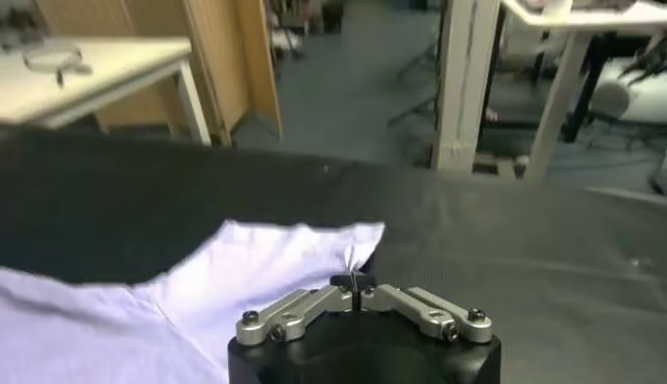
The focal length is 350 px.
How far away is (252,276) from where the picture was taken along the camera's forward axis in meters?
0.289

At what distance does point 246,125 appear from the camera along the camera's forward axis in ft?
7.826

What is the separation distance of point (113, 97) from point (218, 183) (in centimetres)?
63.4

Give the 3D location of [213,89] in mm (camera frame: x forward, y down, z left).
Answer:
(1864, -578, 670)

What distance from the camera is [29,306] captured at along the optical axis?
0.275 metres

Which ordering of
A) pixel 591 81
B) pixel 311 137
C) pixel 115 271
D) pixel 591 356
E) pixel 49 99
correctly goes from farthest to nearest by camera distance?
pixel 311 137
pixel 591 81
pixel 49 99
pixel 115 271
pixel 591 356

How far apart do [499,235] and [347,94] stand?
9.025 feet

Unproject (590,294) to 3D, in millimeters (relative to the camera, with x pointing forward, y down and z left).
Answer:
(250, 72, -186)

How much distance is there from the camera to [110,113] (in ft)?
7.031

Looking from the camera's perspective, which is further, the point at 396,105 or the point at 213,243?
the point at 396,105

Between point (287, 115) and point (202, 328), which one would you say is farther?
point (287, 115)

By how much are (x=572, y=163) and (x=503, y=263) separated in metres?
1.883

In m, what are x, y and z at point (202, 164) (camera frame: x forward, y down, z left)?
(0.451, -0.042, 0.176)

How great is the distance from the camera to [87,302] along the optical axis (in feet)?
0.885

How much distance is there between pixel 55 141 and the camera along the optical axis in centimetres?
54.6

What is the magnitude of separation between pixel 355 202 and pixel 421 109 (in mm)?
2350

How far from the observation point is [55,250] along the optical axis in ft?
1.089

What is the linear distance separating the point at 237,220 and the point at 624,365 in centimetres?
32.1

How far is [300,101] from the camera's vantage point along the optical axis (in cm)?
285.3

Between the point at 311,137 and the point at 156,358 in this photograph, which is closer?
the point at 156,358

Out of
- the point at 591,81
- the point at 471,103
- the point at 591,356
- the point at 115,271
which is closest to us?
the point at 591,356

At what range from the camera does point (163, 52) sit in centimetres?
104.1

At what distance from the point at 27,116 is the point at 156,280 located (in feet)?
2.176
